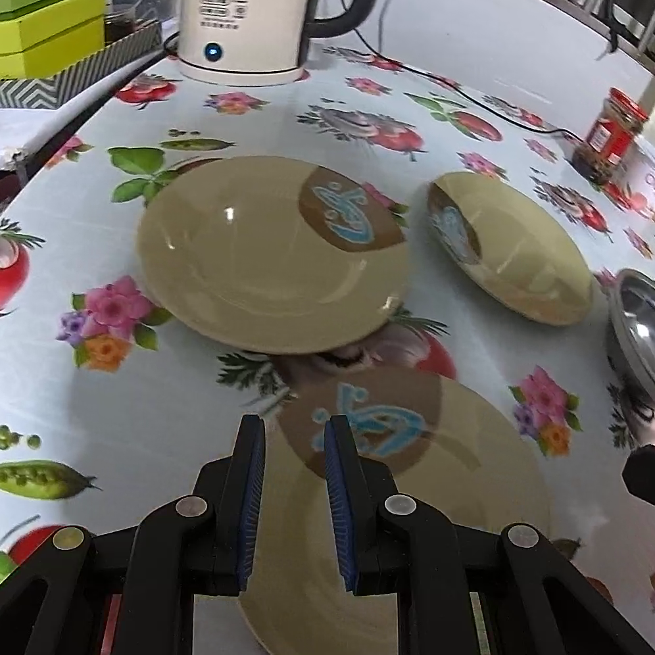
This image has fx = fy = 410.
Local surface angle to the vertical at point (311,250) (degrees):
83
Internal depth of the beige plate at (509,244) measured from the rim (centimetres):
1.3
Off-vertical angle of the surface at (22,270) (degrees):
90
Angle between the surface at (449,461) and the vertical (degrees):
80
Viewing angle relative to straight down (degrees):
36
